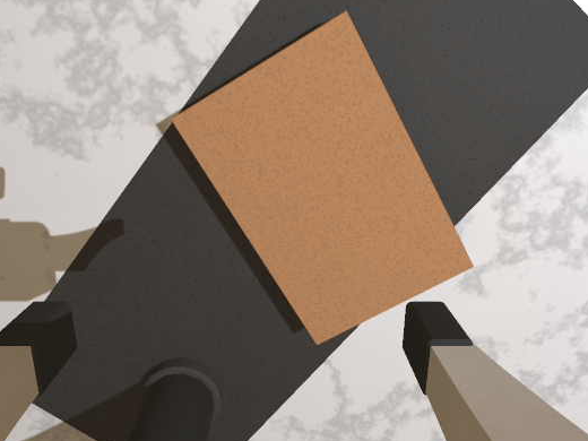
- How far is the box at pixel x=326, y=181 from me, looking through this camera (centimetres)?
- 40.1 centimetres
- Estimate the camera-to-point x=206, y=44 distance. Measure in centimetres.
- 40.8 centimetres
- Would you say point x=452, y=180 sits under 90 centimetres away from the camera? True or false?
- true
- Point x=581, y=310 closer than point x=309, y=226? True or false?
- false
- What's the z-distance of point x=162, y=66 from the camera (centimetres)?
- 41.3 centimetres
